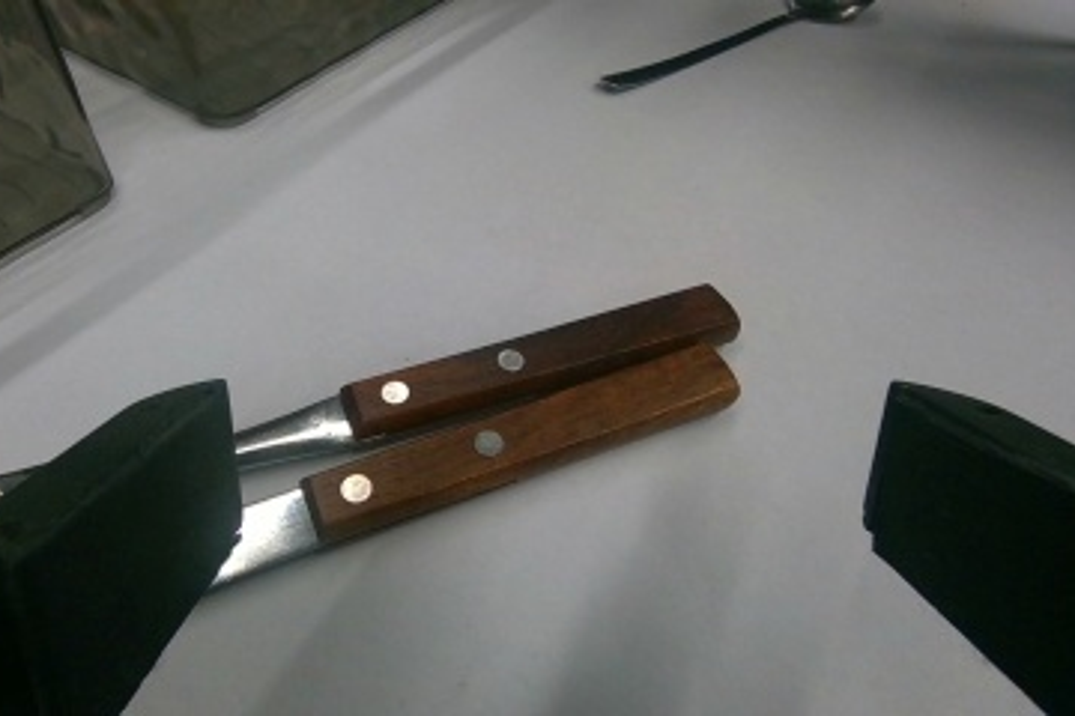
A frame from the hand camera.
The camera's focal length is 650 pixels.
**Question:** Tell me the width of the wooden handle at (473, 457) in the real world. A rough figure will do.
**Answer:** 14 mm

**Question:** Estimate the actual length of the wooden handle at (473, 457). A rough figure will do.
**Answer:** 98 mm

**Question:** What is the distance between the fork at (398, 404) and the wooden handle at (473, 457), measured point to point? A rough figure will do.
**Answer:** 20 mm

